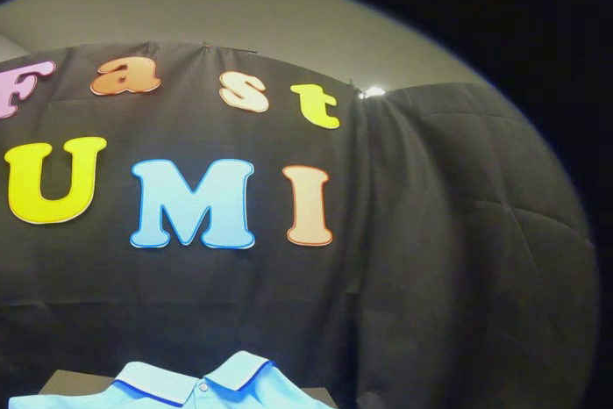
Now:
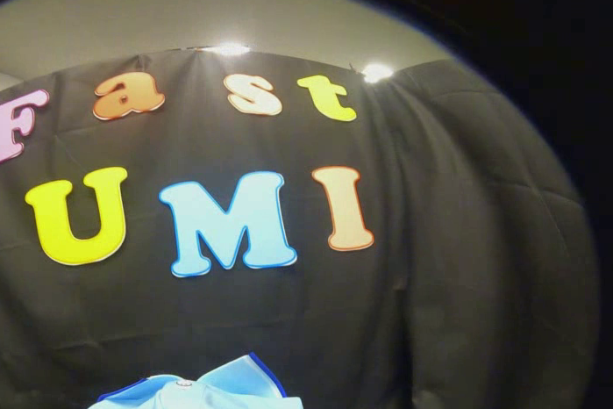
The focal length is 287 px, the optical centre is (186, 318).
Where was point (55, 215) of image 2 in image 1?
[29, 174]
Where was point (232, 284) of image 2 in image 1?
[187, 261]
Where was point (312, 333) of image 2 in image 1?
[259, 319]
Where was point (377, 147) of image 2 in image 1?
[353, 155]
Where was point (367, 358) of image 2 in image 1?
[312, 353]
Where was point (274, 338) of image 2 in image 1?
[222, 319]
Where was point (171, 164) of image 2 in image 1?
[150, 142]
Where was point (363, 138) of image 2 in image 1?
[341, 145]
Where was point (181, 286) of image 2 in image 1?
[137, 256]
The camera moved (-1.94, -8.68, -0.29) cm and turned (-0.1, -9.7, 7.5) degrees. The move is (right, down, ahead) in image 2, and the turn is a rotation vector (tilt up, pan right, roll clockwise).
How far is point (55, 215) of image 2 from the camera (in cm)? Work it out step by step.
Match in image 1: (29, 174)
Lens distortion: too large to triangulate
Estimated depth: about 76.5 cm
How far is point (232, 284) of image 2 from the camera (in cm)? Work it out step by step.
Match in image 1: (187, 261)
Lens distortion: too large to triangulate
Estimated depth: about 80.4 cm
